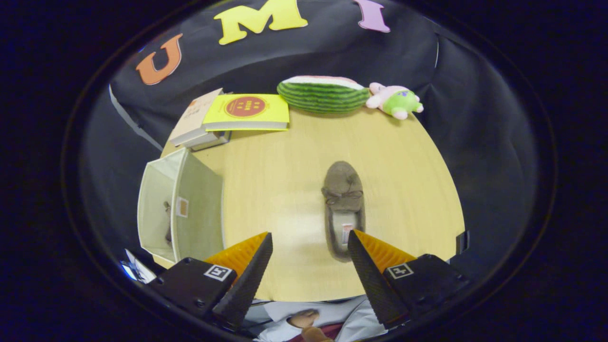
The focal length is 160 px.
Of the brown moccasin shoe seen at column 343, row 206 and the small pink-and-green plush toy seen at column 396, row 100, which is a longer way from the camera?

small pink-and-green plush toy

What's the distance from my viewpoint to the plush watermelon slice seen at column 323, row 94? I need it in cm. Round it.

39

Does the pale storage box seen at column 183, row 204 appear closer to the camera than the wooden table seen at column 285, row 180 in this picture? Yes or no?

yes

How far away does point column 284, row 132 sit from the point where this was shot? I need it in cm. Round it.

47

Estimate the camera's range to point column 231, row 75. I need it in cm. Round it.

48

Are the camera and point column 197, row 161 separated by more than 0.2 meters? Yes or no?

yes

